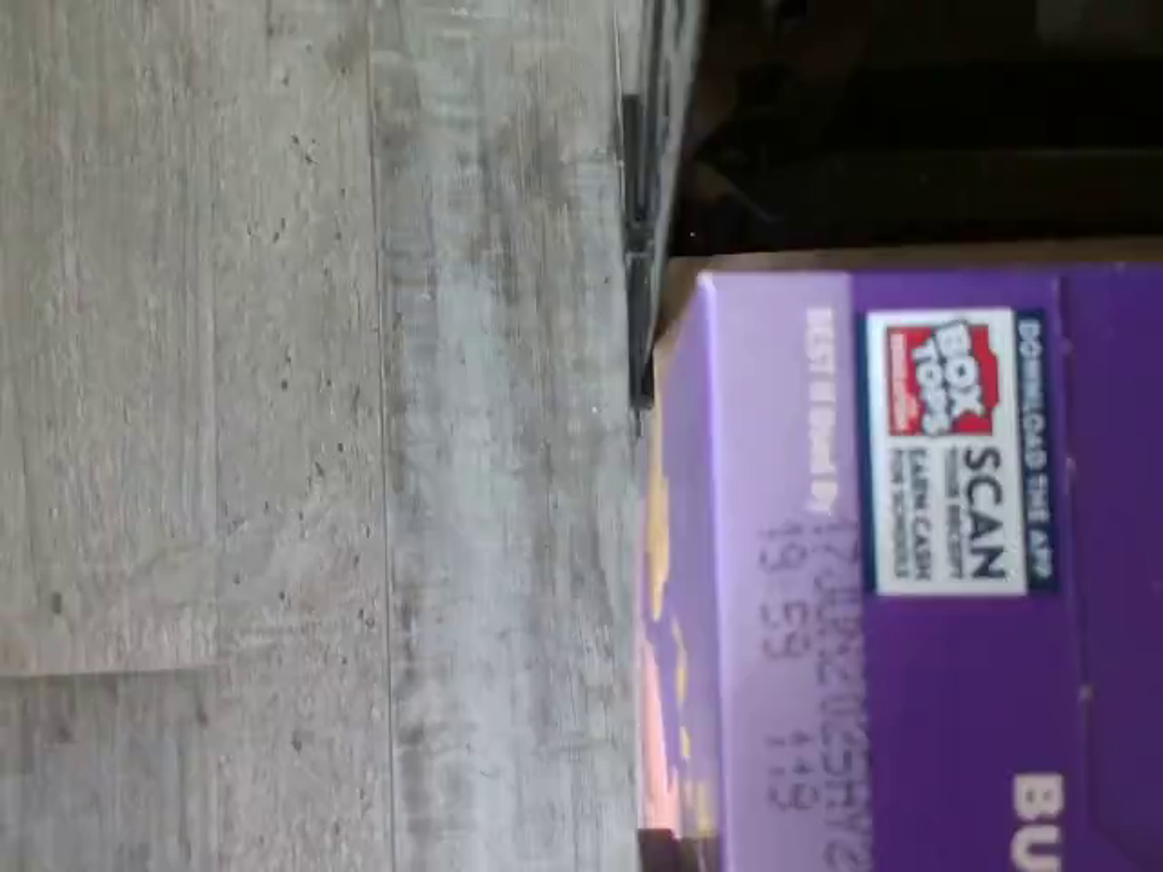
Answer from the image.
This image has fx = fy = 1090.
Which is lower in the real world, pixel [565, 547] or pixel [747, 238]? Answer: pixel [565, 547]
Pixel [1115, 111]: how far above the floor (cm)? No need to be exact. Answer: 14 cm
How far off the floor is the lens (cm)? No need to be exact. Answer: 37 cm
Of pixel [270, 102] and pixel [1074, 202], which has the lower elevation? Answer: pixel [270, 102]
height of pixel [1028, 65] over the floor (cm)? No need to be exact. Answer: 14 cm
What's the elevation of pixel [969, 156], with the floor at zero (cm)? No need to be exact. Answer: 13 cm
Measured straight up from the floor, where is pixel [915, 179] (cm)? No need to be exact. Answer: 13 cm
